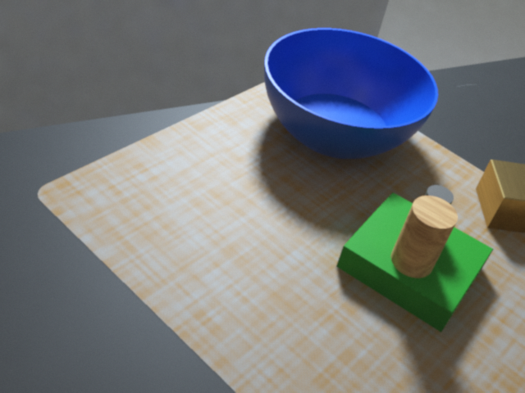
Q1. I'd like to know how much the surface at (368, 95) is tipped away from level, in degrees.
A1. 48°

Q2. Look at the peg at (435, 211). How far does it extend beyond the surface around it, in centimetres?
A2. 4.6 cm

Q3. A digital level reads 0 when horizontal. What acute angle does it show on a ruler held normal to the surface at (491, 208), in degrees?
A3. 0°

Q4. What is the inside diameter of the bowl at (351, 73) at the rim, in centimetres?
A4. 13.5 cm

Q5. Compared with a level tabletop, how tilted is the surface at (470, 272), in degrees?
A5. 0°

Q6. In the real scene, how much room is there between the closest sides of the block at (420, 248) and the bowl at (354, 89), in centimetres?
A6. 3.8 cm

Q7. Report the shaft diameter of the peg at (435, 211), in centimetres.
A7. 2.8 cm

